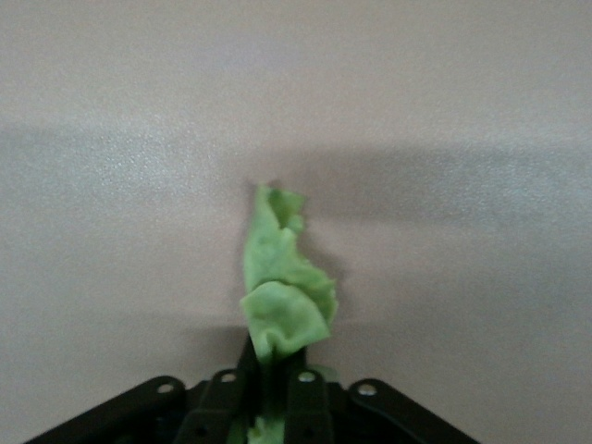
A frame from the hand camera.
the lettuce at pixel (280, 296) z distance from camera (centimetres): 13.4
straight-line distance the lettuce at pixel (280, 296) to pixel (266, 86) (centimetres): 8.1
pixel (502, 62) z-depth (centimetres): 13.8
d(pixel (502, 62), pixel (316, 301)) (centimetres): 11.7
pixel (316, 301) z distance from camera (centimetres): 13.9
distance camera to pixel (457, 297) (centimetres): 15.1
